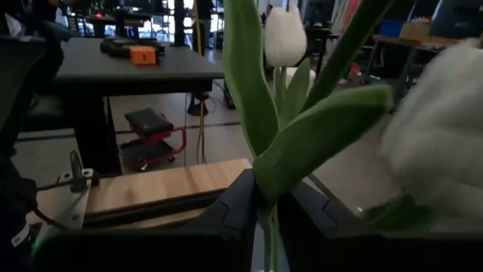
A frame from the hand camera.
1. How far left/right, up/down and in/out from the fingertips is the leaf at (330, 125)? (in millimeters)
12 to the right, 37 up, 36 back
